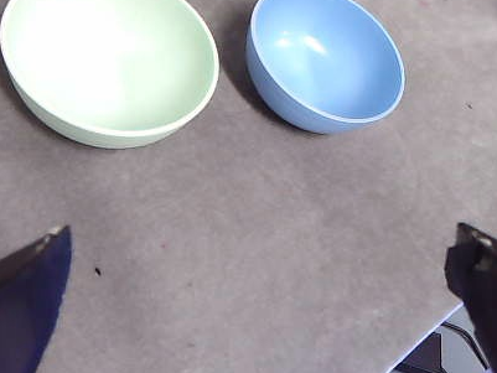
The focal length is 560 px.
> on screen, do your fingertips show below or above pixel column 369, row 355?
above
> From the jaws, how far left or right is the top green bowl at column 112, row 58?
left 11.3 cm
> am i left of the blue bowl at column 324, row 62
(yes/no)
yes
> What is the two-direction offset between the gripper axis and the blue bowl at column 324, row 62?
right 5.3 cm and down 4.6 cm
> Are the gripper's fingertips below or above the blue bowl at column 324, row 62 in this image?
below
